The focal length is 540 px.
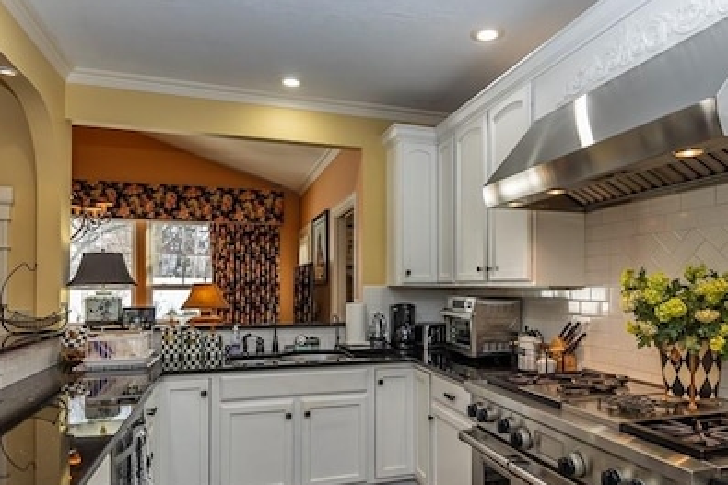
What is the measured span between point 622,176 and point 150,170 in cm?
567

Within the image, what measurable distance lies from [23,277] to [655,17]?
3529 mm

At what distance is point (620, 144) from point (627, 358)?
1.16 metres

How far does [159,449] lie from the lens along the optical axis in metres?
2.97

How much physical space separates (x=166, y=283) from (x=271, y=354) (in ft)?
11.8

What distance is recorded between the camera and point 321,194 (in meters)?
6.00

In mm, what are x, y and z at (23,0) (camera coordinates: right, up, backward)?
(-1565, 1102, -2712)

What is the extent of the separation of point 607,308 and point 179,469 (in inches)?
97.2

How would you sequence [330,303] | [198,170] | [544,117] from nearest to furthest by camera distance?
1. [544,117]
2. [330,303]
3. [198,170]

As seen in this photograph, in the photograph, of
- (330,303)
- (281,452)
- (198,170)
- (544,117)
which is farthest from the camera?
(198,170)

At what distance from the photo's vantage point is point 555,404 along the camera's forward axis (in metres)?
1.96

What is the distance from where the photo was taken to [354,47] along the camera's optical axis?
3100 millimetres

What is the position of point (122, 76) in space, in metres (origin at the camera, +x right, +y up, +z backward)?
(-1.50, 1.02, -3.59)

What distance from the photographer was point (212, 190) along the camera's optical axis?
22.4ft

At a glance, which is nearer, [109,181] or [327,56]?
[327,56]

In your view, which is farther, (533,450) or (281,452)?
(281,452)

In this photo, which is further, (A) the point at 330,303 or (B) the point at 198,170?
(B) the point at 198,170

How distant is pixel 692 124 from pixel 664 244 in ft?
3.04

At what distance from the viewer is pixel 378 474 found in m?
3.30

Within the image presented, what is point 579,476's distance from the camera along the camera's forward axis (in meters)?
1.70

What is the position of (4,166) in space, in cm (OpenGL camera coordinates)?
(-213, 43, -343)

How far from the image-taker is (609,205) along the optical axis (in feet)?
8.43

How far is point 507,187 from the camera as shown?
2.39 m
